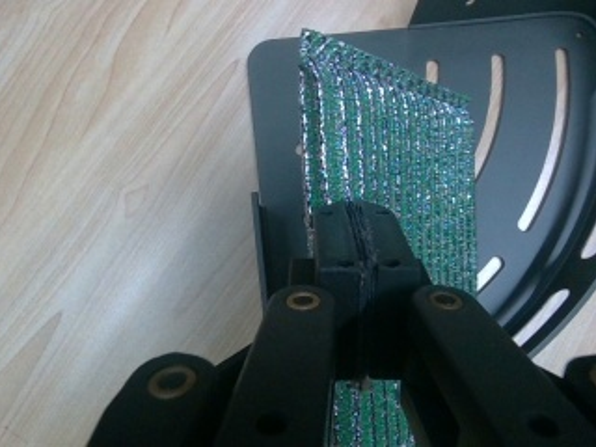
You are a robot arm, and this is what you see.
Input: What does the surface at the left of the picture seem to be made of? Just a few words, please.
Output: Pale wood or wood-look laminate
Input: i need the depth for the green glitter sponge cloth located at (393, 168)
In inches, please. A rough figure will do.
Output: 6 in
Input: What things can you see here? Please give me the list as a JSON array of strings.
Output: ["black gripper", "sparkly green and silver ribbed cloth or pad", "dark slotted tray-like object", "pale wood-grain surface"]
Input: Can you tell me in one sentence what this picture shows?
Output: A black gripper is closed on a sparkly green and silver ribbed cloth or pad, above a dark slotted tray-like object on a pale wood-grain surface.
